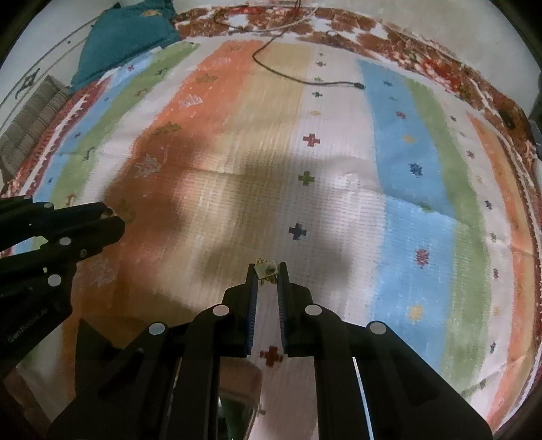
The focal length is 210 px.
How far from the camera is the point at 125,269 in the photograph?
0.551ft

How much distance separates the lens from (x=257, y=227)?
0.628ft

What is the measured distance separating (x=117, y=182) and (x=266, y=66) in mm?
311

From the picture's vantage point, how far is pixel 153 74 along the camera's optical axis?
0.314 m

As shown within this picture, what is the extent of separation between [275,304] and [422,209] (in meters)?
0.190

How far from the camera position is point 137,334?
146 mm

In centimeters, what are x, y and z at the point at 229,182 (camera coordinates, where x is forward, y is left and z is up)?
(20.9, 4.2, 4.0)

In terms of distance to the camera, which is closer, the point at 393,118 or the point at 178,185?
the point at 178,185

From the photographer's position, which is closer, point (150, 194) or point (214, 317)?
point (214, 317)

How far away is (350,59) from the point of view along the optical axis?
1.099 ft

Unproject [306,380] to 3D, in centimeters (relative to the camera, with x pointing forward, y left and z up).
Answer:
(13.5, -3.0, -13.3)

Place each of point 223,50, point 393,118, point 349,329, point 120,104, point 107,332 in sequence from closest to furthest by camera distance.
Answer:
point 349,329 < point 107,332 < point 393,118 < point 120,104 < point 223,50

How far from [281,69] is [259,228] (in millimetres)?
296

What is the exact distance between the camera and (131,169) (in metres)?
0.214

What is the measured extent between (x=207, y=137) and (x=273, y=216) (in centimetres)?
13.3

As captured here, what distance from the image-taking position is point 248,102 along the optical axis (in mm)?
259

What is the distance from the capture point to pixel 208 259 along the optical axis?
0.588 feet

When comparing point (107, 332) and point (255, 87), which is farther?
point (255, 87)

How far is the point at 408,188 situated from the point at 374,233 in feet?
0.263

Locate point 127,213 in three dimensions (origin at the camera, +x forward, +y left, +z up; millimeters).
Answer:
(192, 159, 10)

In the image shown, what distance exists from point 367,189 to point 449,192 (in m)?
0.143

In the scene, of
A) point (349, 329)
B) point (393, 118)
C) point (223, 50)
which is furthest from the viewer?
point (223, 50)

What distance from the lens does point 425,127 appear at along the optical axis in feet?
0.838
